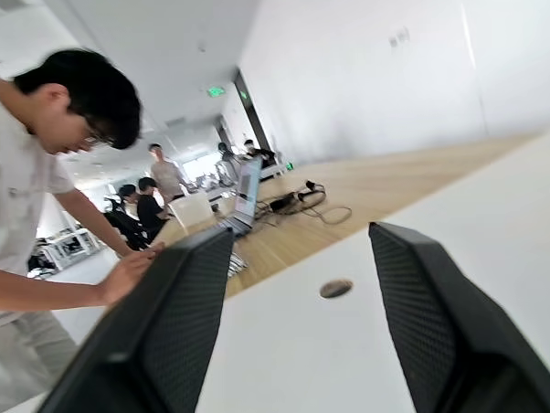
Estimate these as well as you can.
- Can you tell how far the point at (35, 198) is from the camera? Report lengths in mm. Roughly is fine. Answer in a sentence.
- Along the camera's viewing axis, the point at (35, 198) is 702 mm out.
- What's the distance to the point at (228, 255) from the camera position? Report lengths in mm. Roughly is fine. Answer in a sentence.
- The point at (228, 255) lies at roughly 97 mm from the camera.
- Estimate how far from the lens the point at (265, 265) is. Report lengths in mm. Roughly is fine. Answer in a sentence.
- The distance from the camera to the point at (265, 265) is 611 mm.
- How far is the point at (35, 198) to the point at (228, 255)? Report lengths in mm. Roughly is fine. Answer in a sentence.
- Measured in 3D, the distance from the point at (35, 198) to the point at (228, 255) is 838 mm.
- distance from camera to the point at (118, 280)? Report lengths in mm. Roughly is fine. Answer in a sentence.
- The image puts the point at (118, 280) at a depth of 628 mm.
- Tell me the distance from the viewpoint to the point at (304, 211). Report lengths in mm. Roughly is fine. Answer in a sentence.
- From the lens, the point at (304, 211) is about 931 mm away.
